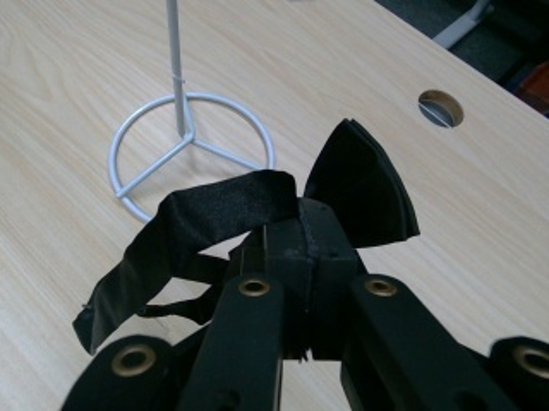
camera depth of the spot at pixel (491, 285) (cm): 31
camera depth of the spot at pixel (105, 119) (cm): 32
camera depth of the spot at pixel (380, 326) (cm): 6
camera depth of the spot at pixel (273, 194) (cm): 10
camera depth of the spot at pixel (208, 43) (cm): 38
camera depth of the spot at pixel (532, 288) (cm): 32
